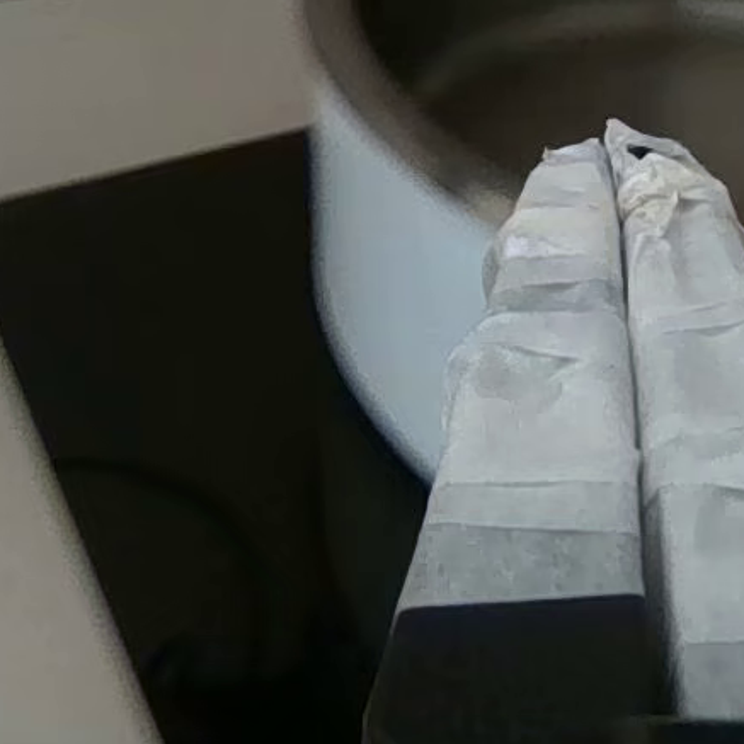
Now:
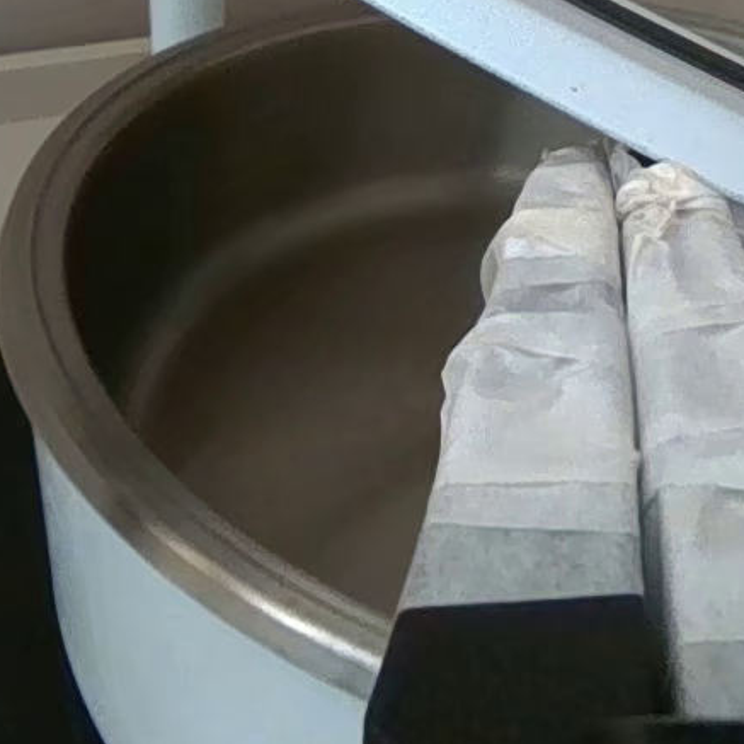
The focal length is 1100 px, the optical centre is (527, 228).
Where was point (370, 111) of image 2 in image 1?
out of view
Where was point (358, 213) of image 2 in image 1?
[553, 32]
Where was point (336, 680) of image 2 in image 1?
hidden
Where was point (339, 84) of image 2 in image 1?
out of view
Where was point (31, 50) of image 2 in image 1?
out of view
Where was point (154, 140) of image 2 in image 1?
out of view
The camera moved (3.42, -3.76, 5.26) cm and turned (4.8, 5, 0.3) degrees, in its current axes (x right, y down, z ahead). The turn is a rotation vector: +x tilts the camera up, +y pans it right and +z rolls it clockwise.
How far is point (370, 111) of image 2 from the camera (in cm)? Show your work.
Match in image 1: out of view, so can't triangulate
Depth ≈ 40.9 cm
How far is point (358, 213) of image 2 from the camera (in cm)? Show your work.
Match in image 1: (553, 32)
Lens distortion: small
Corrected for the turn = (553, 32) rotated by (-4.8, -5, -0.3) degrees = (456, 126)
Parallax in x = 456 − 358 = 98 px
Pixels from centre = 456 − 527 = -71 px
Depth = (focal length × move right − pixels from centre × move ahead) / parallax = (1100 × 3.42 − (-71) × 5.26) / 98 = (3762 − (-373.46)) / 98 = 4135.46 / 98 = 42.2 cm
